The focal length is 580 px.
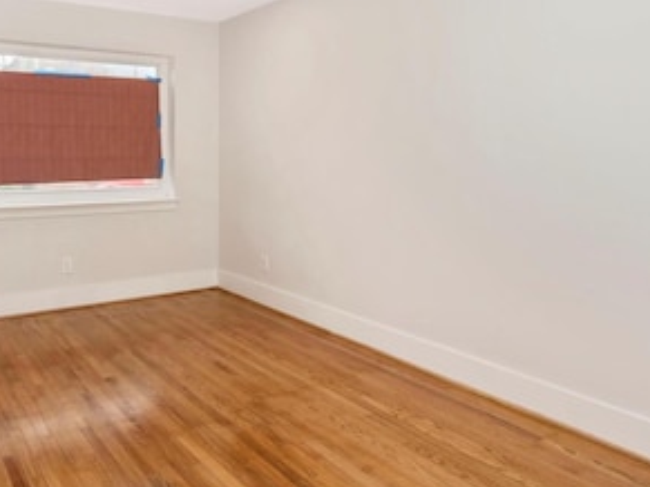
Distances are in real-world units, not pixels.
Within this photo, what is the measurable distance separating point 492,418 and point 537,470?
45 cm

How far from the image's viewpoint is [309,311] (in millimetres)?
4509

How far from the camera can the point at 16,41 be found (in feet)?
13.1

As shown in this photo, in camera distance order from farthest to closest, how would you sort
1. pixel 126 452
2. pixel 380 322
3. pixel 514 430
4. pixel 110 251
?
pixel 110 251 > pixel 380 322 > pixel 514 430 > pixel 126 452

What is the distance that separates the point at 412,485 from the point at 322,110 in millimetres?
2534

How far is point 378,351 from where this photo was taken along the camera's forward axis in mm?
3971

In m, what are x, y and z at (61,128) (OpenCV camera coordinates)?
(-2.16, -0.93, 4.37)

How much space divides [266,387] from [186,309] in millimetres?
1628

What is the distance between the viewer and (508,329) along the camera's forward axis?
10.7 feet

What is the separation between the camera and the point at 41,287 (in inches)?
174

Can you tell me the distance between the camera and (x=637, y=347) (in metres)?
2.82

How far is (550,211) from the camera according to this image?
3.01m

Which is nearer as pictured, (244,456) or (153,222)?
(244,456)

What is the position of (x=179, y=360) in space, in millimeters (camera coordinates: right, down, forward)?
(-926, 708, 3636)

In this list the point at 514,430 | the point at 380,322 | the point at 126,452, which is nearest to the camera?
the point at 126,452

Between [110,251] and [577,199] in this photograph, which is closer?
[577,199]

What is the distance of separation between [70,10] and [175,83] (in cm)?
109

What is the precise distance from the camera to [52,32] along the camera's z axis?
4.17 m

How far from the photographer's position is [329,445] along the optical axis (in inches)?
109

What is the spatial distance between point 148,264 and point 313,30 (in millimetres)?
2470

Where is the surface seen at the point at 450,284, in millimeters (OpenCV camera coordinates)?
(671, 204, 3507)

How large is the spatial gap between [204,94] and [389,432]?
3.43 metres

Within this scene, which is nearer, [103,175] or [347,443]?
[347,443]
